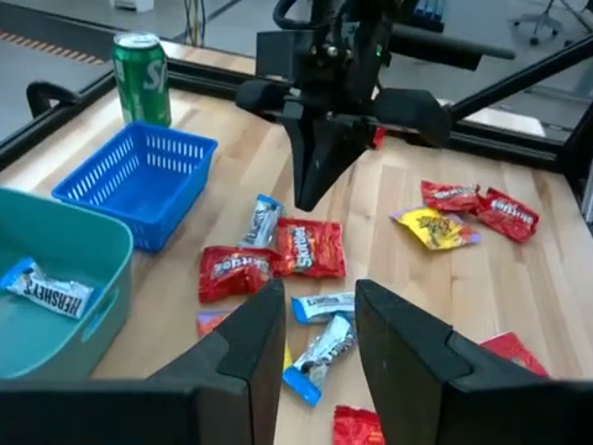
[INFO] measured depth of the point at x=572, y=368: 36.7cm
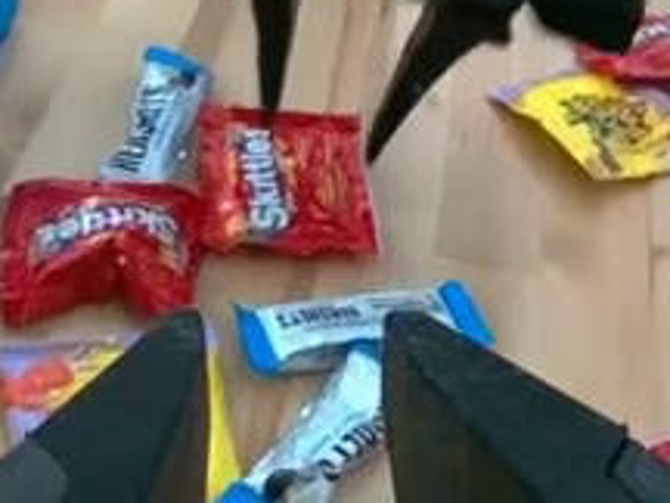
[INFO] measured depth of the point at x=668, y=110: 48.6cm
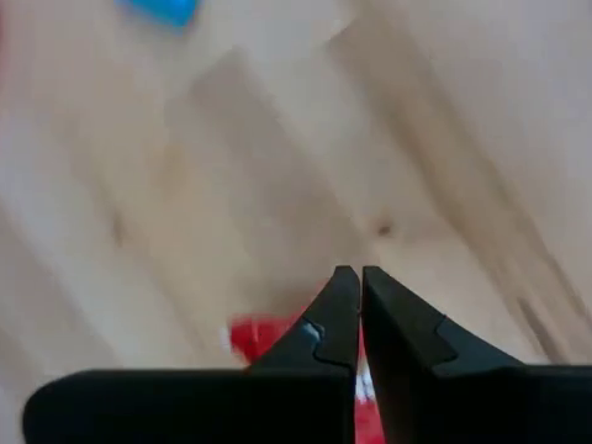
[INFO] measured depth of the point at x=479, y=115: 14.2cm
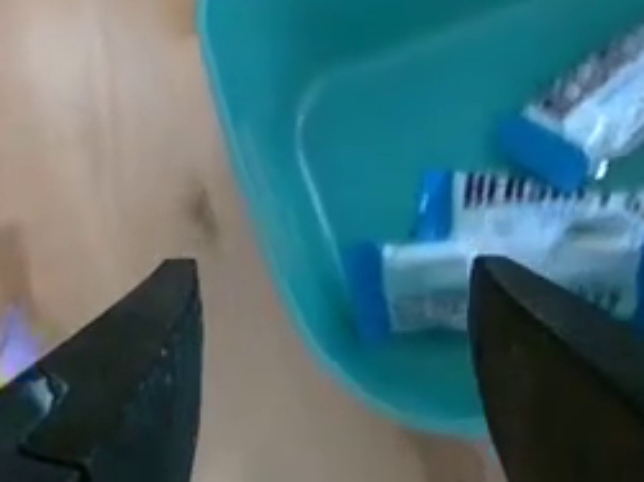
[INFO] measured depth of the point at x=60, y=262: 27.5cm
